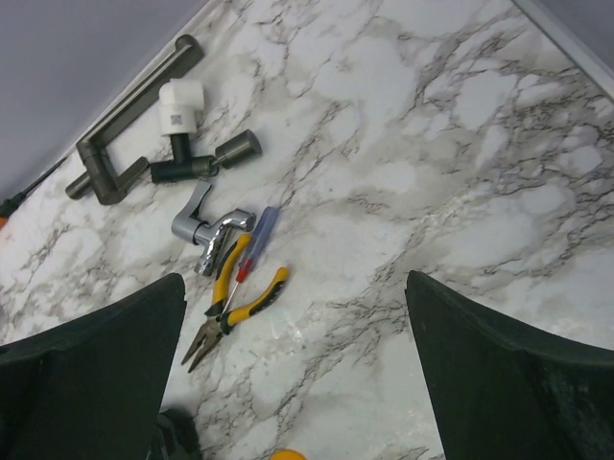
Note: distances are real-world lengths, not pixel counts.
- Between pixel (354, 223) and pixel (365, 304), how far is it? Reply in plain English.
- The distance of pixel (365, 304) from pixel (354, 223) is about 0.077m.
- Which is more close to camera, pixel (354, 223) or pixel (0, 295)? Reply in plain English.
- The nearer to the camera, of pixel (354, 223) and pixel (0, 295), is pixel (354, 223).
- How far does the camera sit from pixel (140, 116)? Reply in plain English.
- The scene depth at pixel (140, 116) is 0.444m.
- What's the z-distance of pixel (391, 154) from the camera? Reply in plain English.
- The distance from the camera to pixel (391, 154) is 0.355m.
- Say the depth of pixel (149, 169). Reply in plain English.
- The distance between the lens and pixel (149, 169) is 0.439m.
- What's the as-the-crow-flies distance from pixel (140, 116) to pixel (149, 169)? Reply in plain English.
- The real-world distance between pixel (140, 116) and pixel (149, 169) is approximately 0.065m.
